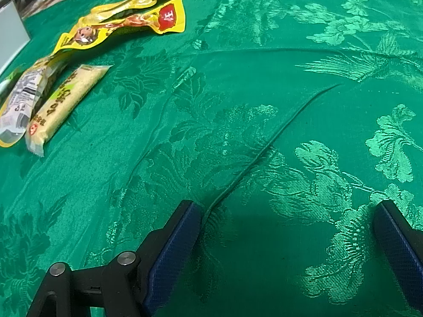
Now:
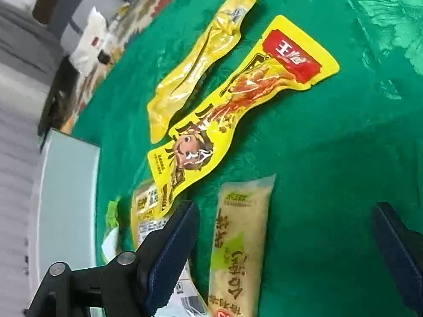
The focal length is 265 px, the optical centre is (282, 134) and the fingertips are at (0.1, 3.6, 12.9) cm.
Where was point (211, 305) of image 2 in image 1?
[31, 122]
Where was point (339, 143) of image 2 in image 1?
[153, 57]
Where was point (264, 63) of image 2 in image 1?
[153, 15]
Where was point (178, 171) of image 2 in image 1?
[70, 40]
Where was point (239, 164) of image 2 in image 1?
[103, 59]
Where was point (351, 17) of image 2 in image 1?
[212, 11]
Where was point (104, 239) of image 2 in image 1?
out of view
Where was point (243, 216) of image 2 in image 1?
[84, 74]
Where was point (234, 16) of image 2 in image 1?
out of view
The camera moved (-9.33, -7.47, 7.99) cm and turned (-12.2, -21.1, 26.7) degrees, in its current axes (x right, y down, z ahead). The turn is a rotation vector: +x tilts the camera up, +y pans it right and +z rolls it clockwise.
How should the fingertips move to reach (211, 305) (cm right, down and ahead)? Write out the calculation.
Match in image 1: (31, 122)
Lens distortion: significant, but it mostly cancels in the depth
Corrected for the turn = (31, 122) rotated by (12.2, 21.1, -26.7) degrees = (176, 145)
Shift in y = 145 - 305 = -160 px
Pixels from centre = 145 - 134 = 11 px
Depth = (focal length * move down - pixels from centre * move ahead) / shift = (265 * (-7.47) - 11 * 7.99) / (-160) = (-1979.55 - 87.89) / (-160) = -2067.44 / (-160) = 12.9 cm
Right of the camera: about -4.3 cm
Down from the camera: about 10.2 cm
From the fingertips = (right, down, depth) - fingertips = (-4.3, 10.2, 12.9) - (0.1, 3.6, 12.9) = (-4.4, 6.6, 0.0) cm
Would closing now pinch that exact spot? no
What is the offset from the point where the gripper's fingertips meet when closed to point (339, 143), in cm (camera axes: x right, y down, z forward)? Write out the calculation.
Match in image 1: (153, 57)
Lens distortion: too large to triangulate
Depth: about 14.1 cm
Right of the camera = (x - centre x) * depth / focal length = (339 - 282) * 14.1 / 265 = 3.0 cm
Down from the camera = (y - centre y) * depth / focal length = (143 - 134) * 14.1 / 265 = 0.5 cm
From the fingertips = (right, down, depth) - fingertips = (3.0, 0.5, 14.1) - (0.1, 3.6, 12.9) = (2.9, -3.1, 1.2) cm
Would closing now pinch that exact spot? no
